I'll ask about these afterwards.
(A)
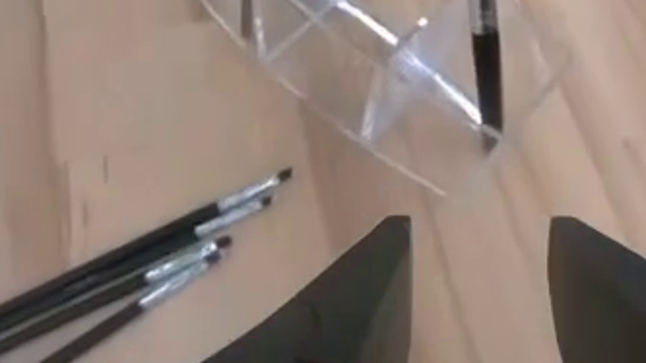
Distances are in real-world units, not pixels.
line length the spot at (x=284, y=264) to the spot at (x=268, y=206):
29 millimetres
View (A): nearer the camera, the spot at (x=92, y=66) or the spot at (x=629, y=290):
the spot at (x=629, y=290)
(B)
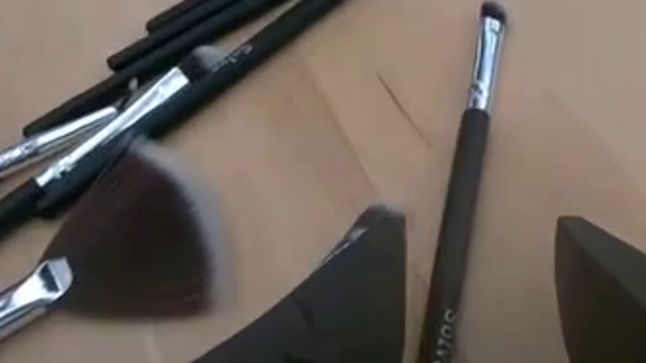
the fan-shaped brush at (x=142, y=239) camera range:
139 millimetres
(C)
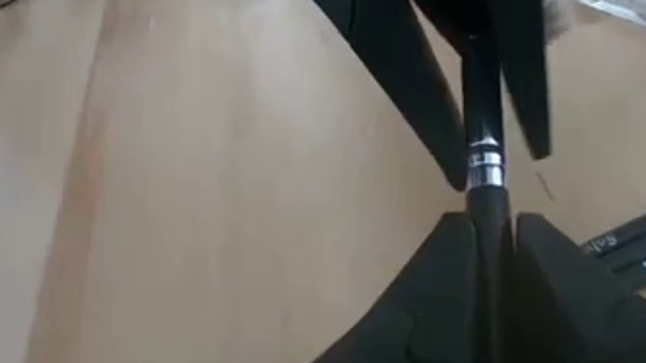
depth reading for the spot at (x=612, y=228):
168 millimetres
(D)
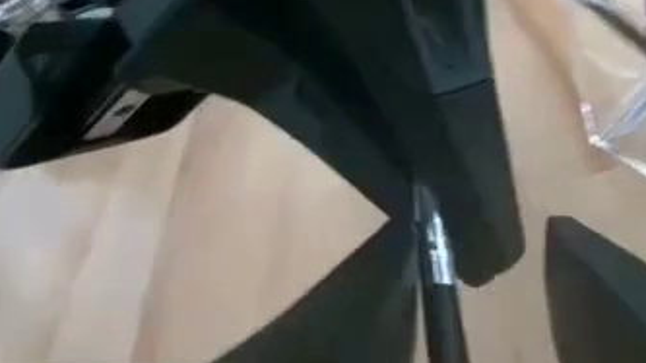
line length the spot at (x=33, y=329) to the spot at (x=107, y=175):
103 millimetres
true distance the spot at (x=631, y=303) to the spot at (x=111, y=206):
343 millimetres
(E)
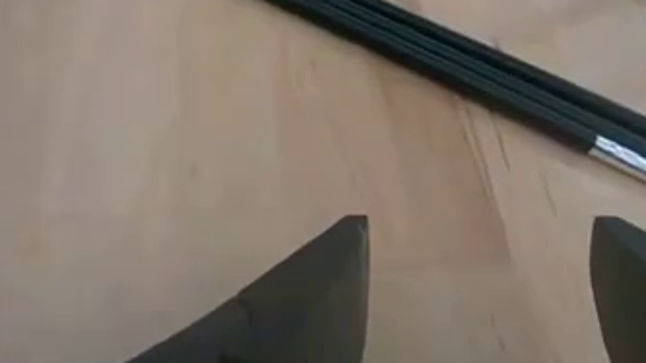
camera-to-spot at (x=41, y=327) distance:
104 millimetres
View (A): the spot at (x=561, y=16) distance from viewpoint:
348 millimetres
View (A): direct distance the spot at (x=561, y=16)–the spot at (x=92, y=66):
256 millimetres
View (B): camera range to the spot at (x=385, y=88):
151 millimetres
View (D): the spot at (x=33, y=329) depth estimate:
330 millimetres
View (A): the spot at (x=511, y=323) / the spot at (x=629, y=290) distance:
225 millimetres
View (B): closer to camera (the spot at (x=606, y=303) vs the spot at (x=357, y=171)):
the spot at (x=606, y=303)
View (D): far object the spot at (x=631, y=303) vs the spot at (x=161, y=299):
the spot at (x=161, y=299)
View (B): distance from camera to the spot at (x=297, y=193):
140 millimetres
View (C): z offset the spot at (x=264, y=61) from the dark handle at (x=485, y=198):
173 millimetres
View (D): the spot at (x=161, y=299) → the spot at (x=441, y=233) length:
220 millimetres
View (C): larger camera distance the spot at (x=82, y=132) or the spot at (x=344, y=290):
the spot at (x=82, y=132)
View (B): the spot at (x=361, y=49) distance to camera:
161 millimetres
